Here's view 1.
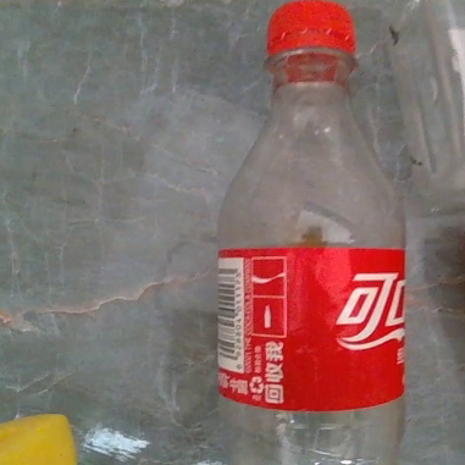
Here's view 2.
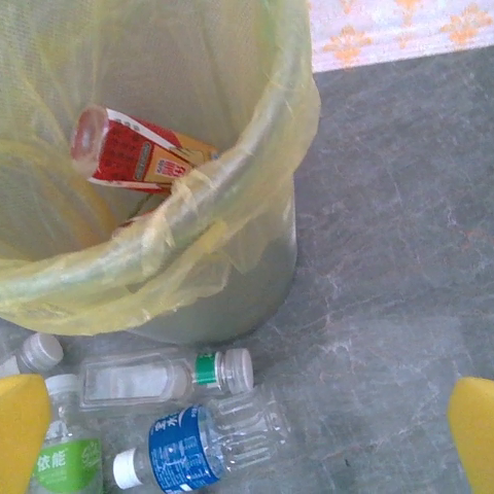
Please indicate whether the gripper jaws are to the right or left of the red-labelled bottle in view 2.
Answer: right
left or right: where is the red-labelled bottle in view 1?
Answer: right
